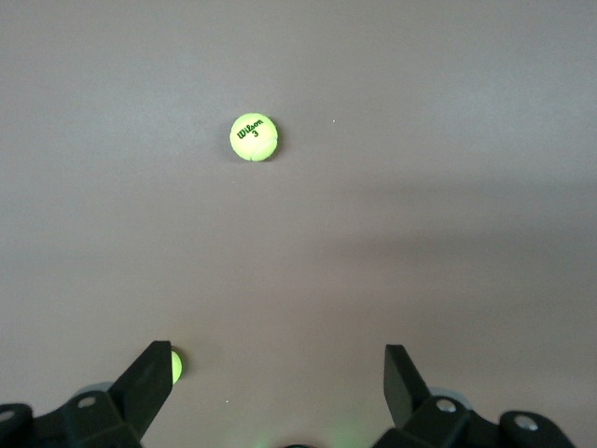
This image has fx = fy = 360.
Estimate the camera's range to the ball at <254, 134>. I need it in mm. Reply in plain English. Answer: In this image, the depth of the ball at <254, 134> is roughly 500 millimeters.
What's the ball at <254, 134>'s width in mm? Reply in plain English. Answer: The physical width of the ball at <254, 134> comes out to 67 millimeters.
